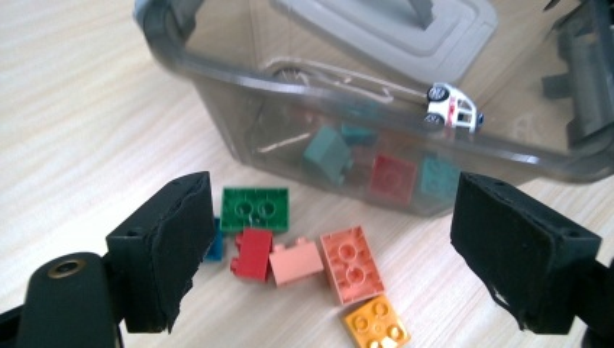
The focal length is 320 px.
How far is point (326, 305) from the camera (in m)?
0.223
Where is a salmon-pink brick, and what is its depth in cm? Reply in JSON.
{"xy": [297, 261], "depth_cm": 20.4}
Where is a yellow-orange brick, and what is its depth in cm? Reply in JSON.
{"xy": [375, 324], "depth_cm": 20.3}
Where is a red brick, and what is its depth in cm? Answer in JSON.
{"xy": [251, 254], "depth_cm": 20.4}
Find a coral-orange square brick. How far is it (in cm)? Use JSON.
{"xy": [351, 263], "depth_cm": 22.4}
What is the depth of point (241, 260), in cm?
20.2
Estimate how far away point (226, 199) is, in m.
0.230
